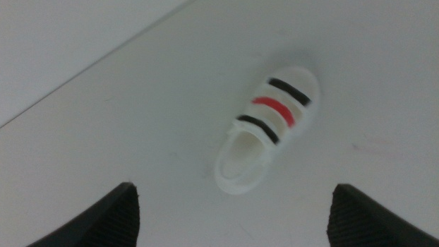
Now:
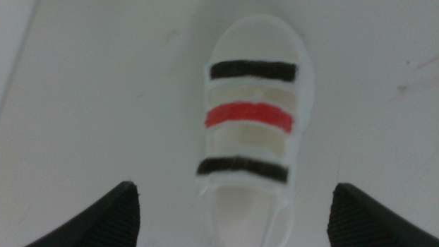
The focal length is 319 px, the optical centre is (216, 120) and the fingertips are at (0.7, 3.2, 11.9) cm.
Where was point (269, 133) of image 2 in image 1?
[279, 120]
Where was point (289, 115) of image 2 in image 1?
[294, 120]
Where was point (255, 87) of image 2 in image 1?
[286, 98]
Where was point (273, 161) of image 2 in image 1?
[275, 132]
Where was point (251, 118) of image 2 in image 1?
[276, 110]
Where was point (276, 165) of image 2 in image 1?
[276, 135]
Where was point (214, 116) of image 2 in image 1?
[258, 99]
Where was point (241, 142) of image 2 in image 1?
[265, 117]
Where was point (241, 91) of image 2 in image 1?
[278, 96]
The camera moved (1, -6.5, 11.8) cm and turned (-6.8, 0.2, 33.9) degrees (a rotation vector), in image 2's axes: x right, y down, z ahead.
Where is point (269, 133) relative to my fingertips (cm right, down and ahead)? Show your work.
Same point in image 1: (279, 120)
Lens distortion: small
Without the rotation = (279, 120) rotated by (6.8, -0.2, -33.9) degrees = (257, 49)
Shift in y = 49 - 133 = -84 px
Pixels from centre = 49 - 120 = -71 px
Depth = (focal length * move down - pixels from centre * move ahead) / shift = (319 * (-6.5) - (-71) * 11.8) / (-84) = (-2073.5 - (-837.8)) / (-84) = -1235.7 / (-84) = 14.7 cm
Right of the camera = (x - centre x) * depth / focal length = (269 - 216) * 14.7 / 319 = 2.4 cm
Down from the camera = (y - centre y) * depth / focal length = (133 - 120) * 14.7 / 319 = 0.6 cm
Offset = (right, down, depth) - fingertips = (2.4, 0.6, 14.7) - (0.7, 3.2, 11.9) = (1.7, -2.6, 2.8) cm
Would the fingertips close on that exact spot? no
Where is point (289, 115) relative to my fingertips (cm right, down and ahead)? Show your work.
Same point in image 1: (294, 120)
Lens distortion: small
Without the rotation = (294, 120) rotated by (6.8, -0.2, -33.9) degrees = (270, 40)
Shift in y = 40 - 115 = -75 px
Pixels from centre = 40 - 120 = -80 px
Depth = (focal length * move down - pixels from centre * move ahead) / shift = (319 * (-6.5) - (-80) * 11.8) / (-75) = (-2073.5 - (-944)) / (-75) = -1129.5 / (-75) = 15.1 cm
Right of the camera = (x - centre x) * depth / focal length = (289 - 216) * 15.1 / 319 = 3.5 cm
Down from the camera = (y - centre y) * depth / focal length = (115 - 120) * 15.1 / 319 = -0.2 cm
Offset = (right, down, depth) - fingertips = (3.5, -0.2, 15.1) - (0.7, 3.2, 11.9) = (2.8, -3.4, 3.2) cm
Would the fingertips close on that exact spot? no
